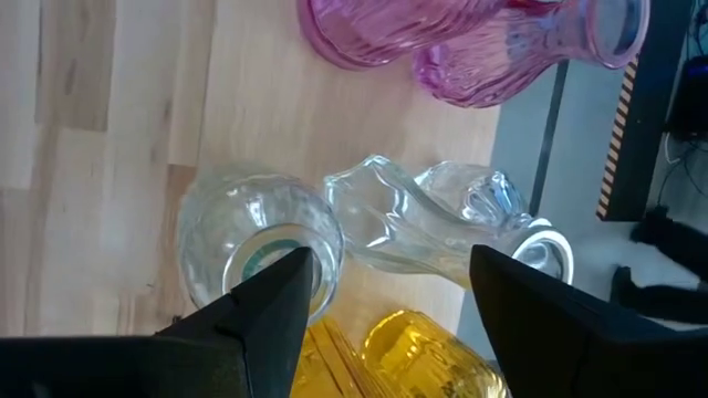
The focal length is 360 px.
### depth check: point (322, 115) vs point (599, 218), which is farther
It would be point (599, 218).

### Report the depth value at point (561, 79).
1.69 meters from the camera.

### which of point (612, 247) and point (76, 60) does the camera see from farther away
It would be point (612, 247).

